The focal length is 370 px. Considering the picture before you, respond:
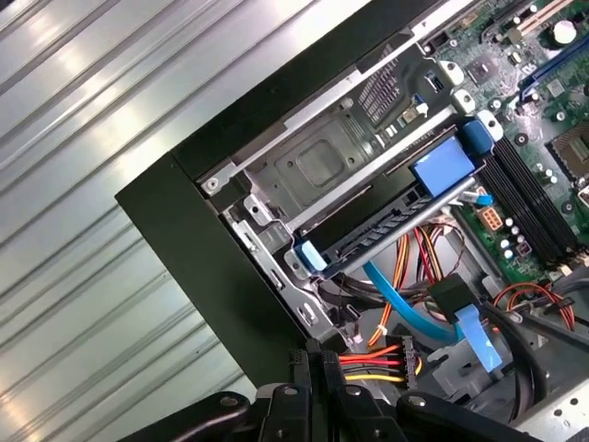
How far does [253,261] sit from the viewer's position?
0.181m

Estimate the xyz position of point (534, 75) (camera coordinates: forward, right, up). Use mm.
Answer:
(317, 211, 132)

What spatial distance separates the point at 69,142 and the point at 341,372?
351 millimetres

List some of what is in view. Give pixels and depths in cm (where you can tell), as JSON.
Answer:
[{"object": "disk", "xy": [379, 235], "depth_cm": 20.0}, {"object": "blue data cable", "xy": [396, 295]}]

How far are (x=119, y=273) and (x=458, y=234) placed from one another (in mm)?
328

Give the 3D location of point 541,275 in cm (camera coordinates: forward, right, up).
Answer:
(32.9, 22.6, -4.5)

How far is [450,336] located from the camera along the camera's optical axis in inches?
7.45

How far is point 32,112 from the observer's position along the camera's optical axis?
1.143ft

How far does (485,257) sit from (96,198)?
1.236ft

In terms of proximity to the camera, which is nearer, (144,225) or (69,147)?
(144,225)

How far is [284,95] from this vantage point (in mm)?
172

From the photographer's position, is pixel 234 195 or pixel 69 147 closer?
pixel 234 195

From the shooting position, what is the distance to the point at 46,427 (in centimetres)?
36.0

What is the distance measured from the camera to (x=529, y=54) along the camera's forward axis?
32.0 centimetres

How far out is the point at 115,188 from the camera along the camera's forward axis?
0.353m

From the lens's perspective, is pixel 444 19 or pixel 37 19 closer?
pixel 444 19

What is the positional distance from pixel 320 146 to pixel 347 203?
16.1 centimetres

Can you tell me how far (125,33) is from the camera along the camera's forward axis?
0.345 m
